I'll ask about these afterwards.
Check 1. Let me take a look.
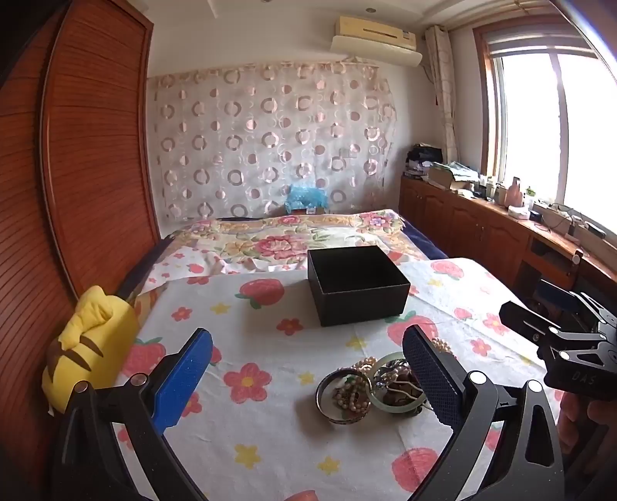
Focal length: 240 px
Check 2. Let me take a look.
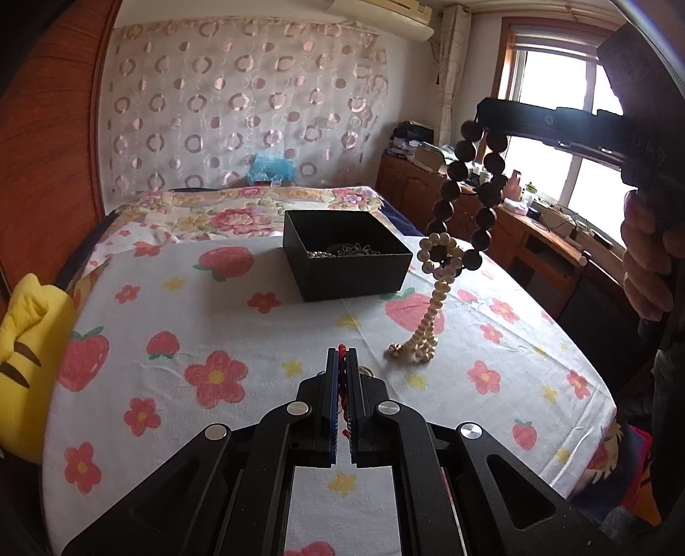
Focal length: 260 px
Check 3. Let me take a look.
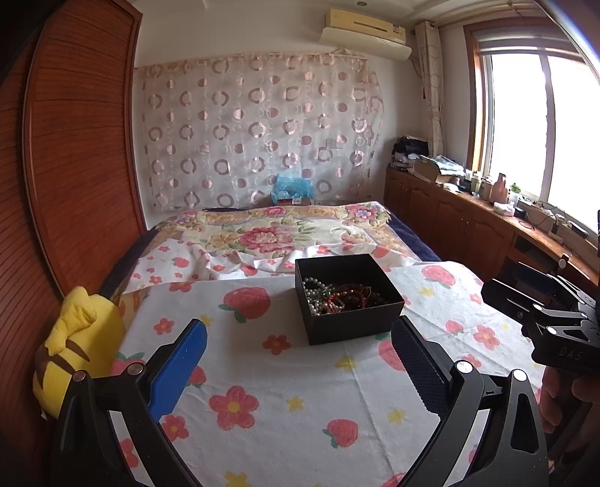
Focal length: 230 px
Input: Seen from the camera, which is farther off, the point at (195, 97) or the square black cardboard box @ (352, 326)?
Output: the point at (195, 97)
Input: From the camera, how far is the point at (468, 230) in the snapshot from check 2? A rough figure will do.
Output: about 1.5 meters
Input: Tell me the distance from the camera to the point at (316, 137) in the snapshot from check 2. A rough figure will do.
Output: about 1.9 meters
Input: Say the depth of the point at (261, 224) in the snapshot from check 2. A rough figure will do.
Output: about 1.0 meters
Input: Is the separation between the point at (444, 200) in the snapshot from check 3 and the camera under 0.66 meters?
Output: no
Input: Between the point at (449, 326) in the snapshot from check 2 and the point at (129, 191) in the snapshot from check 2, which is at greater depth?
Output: the point at (129, 191) in the snapshot from check 2
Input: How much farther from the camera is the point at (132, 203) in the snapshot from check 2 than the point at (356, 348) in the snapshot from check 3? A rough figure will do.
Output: 0.7 meters
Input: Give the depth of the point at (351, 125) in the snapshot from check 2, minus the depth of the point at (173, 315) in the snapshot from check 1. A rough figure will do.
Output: 1.5 meters
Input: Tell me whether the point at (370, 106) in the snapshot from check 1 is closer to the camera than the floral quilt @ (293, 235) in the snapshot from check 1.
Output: no
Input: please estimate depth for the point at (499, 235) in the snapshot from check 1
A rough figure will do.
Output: about 1.1 meters
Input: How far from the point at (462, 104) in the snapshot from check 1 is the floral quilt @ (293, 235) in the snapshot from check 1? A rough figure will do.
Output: about 2.0 meters
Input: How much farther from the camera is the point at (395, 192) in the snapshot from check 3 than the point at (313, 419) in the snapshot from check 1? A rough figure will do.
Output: 1.9 meters
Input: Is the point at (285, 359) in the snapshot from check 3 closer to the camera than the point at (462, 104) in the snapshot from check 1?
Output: yes
